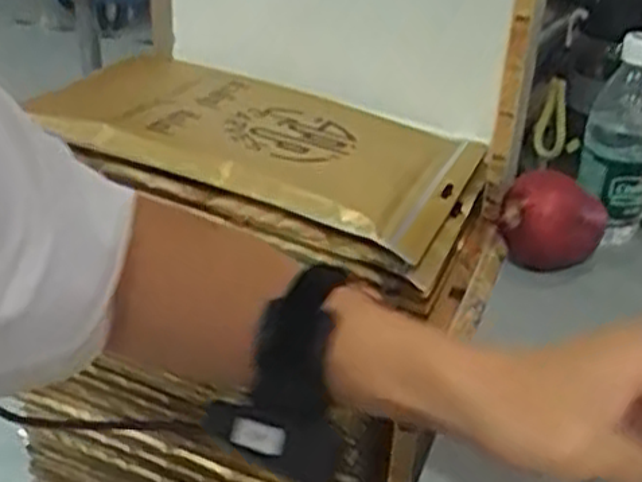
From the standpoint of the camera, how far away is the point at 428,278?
64.4cm

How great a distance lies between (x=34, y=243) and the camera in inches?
14.27

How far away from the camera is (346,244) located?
2.096ft

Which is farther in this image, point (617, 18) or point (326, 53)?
point (326, 53)

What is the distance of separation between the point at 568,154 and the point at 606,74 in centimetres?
7.8

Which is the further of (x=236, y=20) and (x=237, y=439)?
(x=236, y=20)

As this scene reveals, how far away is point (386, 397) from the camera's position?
434 mm

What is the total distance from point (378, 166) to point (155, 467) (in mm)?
342

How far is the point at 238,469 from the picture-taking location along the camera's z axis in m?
0.778

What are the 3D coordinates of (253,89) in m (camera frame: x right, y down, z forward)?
(-0.062, -0.138, 0.822)

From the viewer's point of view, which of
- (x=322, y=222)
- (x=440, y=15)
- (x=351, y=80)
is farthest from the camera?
(x=351, y=80)

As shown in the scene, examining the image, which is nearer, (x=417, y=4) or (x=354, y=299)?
(x=354, y=299)

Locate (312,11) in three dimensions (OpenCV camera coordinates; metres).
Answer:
(-0.007, -0.208, 0.817)

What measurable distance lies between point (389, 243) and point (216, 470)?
29.2 centimetres

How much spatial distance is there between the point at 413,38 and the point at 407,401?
0.408 metres

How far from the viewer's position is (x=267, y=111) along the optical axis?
789 millimetres

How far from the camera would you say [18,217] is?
0.353m

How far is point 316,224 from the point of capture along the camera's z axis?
640 millimetres

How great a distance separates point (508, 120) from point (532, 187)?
0.066 metres

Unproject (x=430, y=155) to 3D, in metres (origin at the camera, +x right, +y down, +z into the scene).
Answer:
(0.093, -0.073, 0.769)

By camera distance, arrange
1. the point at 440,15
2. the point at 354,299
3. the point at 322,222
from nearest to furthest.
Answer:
the point at 354,299 < the point at 322,222 < the point at 440,15

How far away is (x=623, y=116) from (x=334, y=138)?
0.250m

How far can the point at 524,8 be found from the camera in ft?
2.352
